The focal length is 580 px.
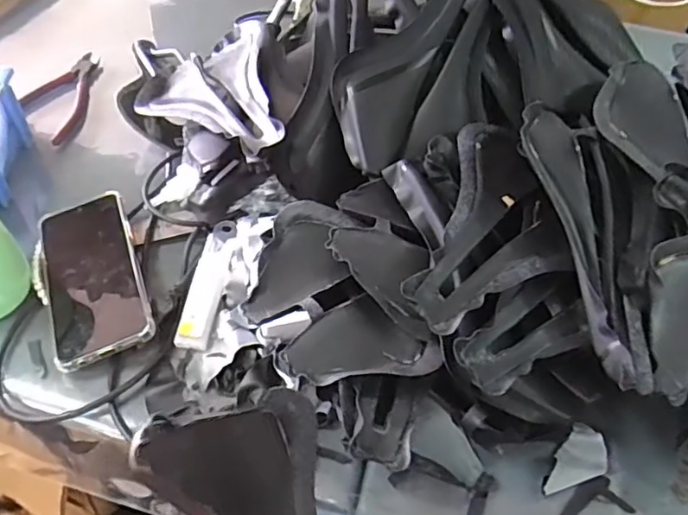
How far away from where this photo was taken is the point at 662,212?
17.80 inches

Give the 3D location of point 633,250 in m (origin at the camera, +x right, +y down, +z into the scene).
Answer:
(0.223, -0.006, 0.449)

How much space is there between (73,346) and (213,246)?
0.463ft

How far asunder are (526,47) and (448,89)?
80 mm

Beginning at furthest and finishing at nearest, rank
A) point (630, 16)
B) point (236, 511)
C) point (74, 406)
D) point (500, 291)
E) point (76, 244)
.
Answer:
1. point (630, 16)
2. point (76, 244)
3. point (74, 406)
4. point (500, 291)
5. point (236, 511)

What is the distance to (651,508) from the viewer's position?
0.47 meters

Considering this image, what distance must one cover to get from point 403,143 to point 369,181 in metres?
0.05

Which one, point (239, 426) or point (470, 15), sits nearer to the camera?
point (239, 426)

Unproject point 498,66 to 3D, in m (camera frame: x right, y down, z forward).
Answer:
(0.144, -0.179, 0.545)

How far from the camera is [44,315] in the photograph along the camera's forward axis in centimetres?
49.1

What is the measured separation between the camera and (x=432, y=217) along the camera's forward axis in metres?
0.46

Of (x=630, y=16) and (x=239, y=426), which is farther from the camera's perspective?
(x=630, y=16)

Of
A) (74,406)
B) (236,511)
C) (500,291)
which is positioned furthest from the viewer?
(74,406)

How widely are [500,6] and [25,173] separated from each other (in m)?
0.52

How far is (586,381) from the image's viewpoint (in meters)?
0.42

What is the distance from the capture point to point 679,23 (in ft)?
7.68

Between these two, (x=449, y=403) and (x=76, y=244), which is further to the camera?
(x=76, y=244)

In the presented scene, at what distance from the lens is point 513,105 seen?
542 mm

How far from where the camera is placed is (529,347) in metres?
0.40

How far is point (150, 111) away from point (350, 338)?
1.147 ft

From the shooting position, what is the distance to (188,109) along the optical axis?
58.2 cm

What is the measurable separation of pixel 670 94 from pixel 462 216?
0.743ft

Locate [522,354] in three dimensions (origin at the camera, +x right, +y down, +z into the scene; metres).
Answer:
(0.121, 0.066, 0.397)
